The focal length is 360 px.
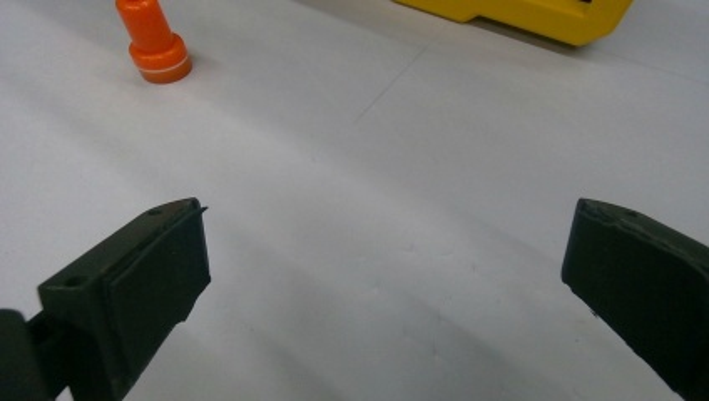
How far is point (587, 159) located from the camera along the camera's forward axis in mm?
168

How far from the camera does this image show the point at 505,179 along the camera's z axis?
15.9 cm

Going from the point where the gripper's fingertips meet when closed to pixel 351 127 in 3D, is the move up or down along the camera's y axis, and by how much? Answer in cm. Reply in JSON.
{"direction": "up", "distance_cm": 4.1}

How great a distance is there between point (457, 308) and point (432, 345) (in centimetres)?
1.6

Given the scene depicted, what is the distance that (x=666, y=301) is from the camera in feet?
0.214

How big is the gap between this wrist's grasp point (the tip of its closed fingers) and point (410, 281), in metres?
0.031

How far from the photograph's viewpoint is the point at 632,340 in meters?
0.072

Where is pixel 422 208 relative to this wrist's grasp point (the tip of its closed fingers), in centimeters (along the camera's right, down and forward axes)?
(1.9, -0.3, 3.6)

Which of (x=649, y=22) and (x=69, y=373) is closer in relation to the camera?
(x=69, y=373)

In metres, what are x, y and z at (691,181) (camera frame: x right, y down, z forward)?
(0.151, -0.008, 0.162)

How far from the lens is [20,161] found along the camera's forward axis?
0.152 metres

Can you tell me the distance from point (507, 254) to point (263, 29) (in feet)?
0.612

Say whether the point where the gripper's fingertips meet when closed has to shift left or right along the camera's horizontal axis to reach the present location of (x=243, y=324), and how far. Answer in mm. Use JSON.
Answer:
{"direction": "left", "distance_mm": 45}

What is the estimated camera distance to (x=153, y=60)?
6.88 inches

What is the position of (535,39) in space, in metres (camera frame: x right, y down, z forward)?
(0.112, -0.099, 0.222)

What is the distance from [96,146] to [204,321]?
0.326 ft

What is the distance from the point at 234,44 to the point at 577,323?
214 mm

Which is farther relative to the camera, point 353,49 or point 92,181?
point 353,49

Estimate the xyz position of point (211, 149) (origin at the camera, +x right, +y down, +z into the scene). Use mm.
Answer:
(-63, -23, 161)

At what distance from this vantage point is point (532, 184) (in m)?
0.158

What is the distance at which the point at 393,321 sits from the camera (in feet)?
0.399

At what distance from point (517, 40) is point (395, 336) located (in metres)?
0.196

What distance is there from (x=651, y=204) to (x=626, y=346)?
0.069m

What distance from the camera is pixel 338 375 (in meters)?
0.111

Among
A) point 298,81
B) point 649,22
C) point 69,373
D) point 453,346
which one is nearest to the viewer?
point 69,373

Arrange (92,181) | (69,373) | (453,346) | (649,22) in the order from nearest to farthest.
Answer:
(69,373)
(453,346)
(92,181)
(649,22)

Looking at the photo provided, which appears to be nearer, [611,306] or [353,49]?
[611,306]
